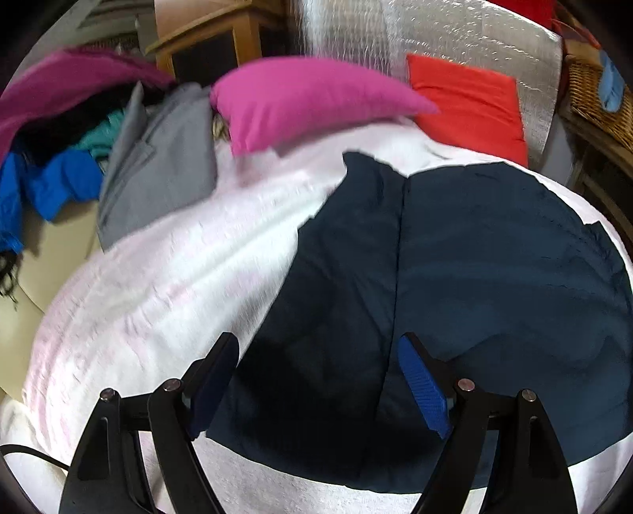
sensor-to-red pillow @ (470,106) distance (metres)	0.481
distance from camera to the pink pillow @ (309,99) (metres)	0.291
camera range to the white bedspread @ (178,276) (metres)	0.249
